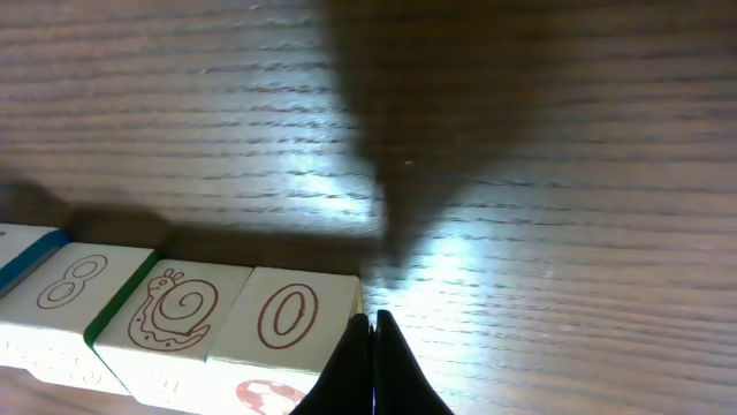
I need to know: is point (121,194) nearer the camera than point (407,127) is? no
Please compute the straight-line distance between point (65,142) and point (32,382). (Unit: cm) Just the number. 18.2
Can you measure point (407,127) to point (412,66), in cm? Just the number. 1.2
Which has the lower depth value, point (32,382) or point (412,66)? point (412,66)
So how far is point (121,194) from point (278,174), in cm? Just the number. 4.6
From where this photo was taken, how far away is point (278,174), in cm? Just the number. 8.4
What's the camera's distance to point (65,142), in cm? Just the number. 8.9
